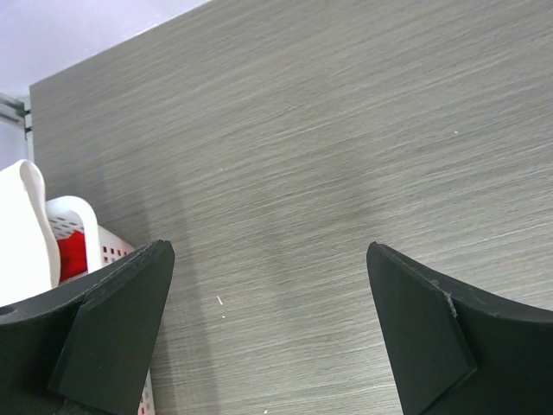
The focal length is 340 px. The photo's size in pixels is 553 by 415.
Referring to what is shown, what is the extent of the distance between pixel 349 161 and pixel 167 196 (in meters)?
0.22

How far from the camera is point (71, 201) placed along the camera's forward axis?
1.022 feet

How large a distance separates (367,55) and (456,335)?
35.0 centimetres

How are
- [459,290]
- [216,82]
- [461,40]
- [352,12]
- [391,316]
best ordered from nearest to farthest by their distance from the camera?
[459,290], [391,316], [461,40], [352,12], [216,82]

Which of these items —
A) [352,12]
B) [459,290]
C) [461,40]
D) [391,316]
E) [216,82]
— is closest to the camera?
[459,290]

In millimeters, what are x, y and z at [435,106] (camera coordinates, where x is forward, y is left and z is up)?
(335, -157, 102)

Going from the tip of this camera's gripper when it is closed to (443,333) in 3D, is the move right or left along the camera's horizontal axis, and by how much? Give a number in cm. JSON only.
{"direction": "right", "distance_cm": 4.5}

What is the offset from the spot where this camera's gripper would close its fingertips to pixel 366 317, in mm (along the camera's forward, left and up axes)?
(173, -89, -85)

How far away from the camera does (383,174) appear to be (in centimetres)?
33.9

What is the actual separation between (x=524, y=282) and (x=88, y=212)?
39.1 centimetres

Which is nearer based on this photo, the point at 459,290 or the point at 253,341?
the point at 459,290

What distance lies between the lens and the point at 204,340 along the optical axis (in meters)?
0.36

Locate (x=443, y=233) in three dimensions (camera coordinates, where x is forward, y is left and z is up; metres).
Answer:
(0.315, -0.155, -0.022)

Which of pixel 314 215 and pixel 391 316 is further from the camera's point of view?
pixel 314 215

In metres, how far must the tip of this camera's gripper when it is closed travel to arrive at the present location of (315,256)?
0.20

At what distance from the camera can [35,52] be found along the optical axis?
0.45 m

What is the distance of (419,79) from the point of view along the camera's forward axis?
1.128ft

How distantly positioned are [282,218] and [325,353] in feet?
0.46

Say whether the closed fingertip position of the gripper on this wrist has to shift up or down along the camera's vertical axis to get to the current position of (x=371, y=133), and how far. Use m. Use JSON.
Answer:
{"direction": "up", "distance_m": 0.096}

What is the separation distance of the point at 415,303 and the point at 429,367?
0.02 metres

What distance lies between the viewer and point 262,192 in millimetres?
373

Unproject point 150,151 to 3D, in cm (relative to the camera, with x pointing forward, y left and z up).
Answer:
(42.3, 15.8, 7.2)

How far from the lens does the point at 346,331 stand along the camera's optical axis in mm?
326

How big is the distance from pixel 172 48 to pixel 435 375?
46.8 cm

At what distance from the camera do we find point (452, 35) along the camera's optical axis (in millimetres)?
342

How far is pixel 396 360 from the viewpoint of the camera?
118 millimetres

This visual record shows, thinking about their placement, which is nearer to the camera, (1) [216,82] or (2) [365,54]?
(2) [365,54]
